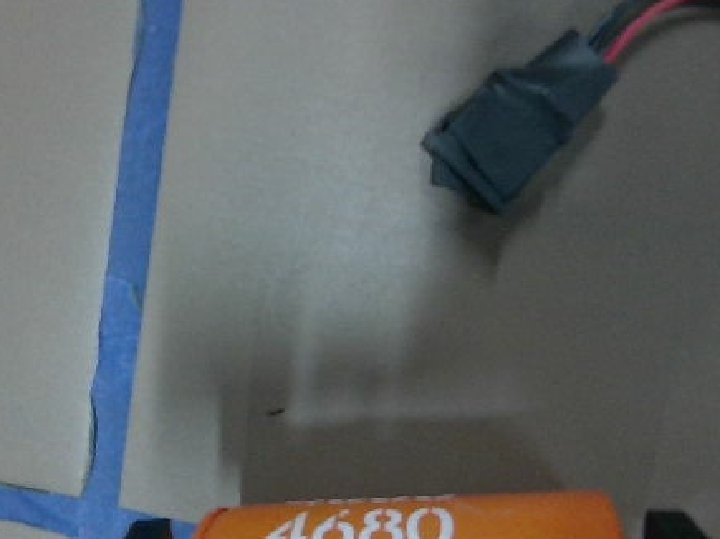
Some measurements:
> Tell me the distance from the viewpoint to the spot at pixel (709, 60). A rough figure will do.
Close to 155 millimeters.
> For the log: distance between the spot at pixel (123, 181) and the spot at pixel (60, 453)? A rough figure will do.
About 67 millimeters, straight-line.
> Check: the spot at pixel (297, 149) nearer than 350 millimeters to camera? (Y/N)
Y.
> Which one is closer to the lens, the spot at pixel (123, 181) or the spot at pixel (573, 88), in this image?
The spot at pixel (573, 88) is closer.
> Please report the distance between the lens and the spot at pixel (456, 414). A rough figure will do.
170 millimeters.
